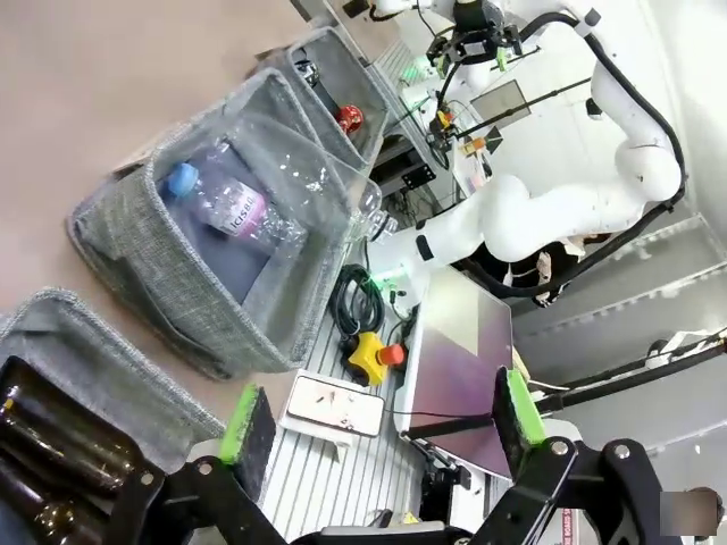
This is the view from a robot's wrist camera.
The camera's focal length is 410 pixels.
Range to pixel x=478, y=345? Its depth is about 44.1 inches.
Give me the depth of pixel x=319, y=501. Estimated at 23.6 inches.
Looking from the camera, how much further away is pixel x=575, y=17 than pixel x=61, y=61? Something like 10.2 inches.
Distance from pixel x=265, y=30 to pixel x=575, y=17? It comes to 22.2 inches.
Guess how far pixel x=265, y=30 is from the lens. Somewhere near 25.6 inches.
how far away is pixel x=540, y=362 from the camera in this shot It's about 115.5 inches away.
Depth of pixel x=217, y=51 from the viewer? Maybe 20.4 inches.
distance pixel x=319, y=501 and pixel x=540, y=362 Close to 108.3 inches.
